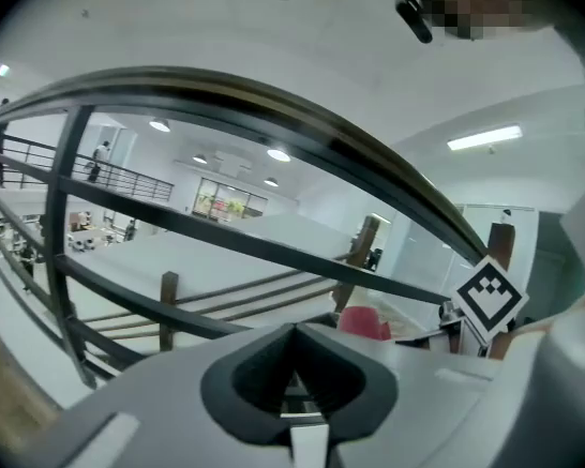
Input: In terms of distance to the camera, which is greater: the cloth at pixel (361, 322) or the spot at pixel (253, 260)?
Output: Of the cloth at pixel (361, 322) and the spot at pixel (253, 260), the one farther from the camera is the spot at pixel (253, 260).
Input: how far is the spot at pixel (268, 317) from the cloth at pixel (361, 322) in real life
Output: The cloth at pixel (361, 322) and the spot at pixel (268, 317) are 1.72 metres apart.
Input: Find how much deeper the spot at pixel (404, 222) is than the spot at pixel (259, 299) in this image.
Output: Behind the spot at pixel (259, 299), at a greater camera distance, sits the spot at pixel (404, 222), by 1.48 metres.
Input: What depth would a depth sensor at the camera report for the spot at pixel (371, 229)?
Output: The spot at pixel (371, 229) appears at a camera distance of 1.71 metres.
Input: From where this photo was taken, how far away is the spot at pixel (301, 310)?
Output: The depth of the spot at pixel (301, 310) is 1.70 metres.
